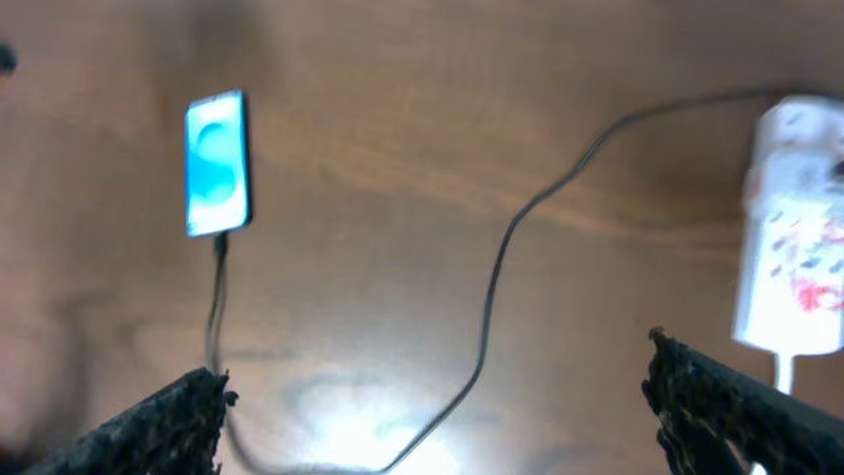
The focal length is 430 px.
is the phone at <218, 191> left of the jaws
yes
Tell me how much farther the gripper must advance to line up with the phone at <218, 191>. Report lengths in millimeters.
370 millimeters
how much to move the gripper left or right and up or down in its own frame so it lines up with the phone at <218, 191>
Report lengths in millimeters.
left by 221 millimeters; down by 79 millimeters
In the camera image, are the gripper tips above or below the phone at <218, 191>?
below
